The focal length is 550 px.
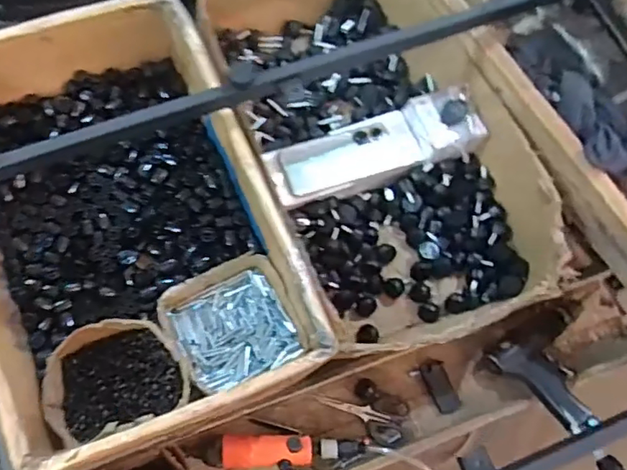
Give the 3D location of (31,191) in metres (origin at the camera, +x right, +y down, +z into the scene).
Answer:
(-0.388, -0.061, 0.718)

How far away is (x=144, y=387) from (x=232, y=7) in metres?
0.587

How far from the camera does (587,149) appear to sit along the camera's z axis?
0.736 m

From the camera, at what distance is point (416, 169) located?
0.819m

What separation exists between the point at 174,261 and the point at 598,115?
563 millimetres

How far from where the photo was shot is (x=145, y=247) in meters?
0.761

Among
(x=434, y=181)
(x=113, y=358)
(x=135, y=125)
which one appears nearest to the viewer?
(x=135, y=125)

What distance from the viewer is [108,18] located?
71.1 centimetres

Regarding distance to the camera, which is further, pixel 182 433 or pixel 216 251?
pixel 216 251

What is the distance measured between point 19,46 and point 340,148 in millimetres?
445

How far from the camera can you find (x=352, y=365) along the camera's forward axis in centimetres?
77.3

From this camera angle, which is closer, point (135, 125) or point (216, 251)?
point (135, 125)

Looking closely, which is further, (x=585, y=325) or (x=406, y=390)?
(x=585, y=325)

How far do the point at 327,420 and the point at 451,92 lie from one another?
49.2cm

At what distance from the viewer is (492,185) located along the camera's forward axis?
847 millimetres

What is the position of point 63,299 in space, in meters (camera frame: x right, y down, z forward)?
(-0.331, 0.086, 0.690)

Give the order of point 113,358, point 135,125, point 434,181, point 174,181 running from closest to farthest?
point 135,125
point 113,358
point 174,181
point 434,181

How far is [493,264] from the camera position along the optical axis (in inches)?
31.91

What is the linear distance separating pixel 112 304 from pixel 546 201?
1.876 feet

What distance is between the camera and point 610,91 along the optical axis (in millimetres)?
780

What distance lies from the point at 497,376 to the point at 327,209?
1.163ft

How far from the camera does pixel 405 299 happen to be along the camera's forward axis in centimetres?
80.0

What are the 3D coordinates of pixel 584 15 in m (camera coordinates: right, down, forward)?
(0.348, -0.286, 0.801)
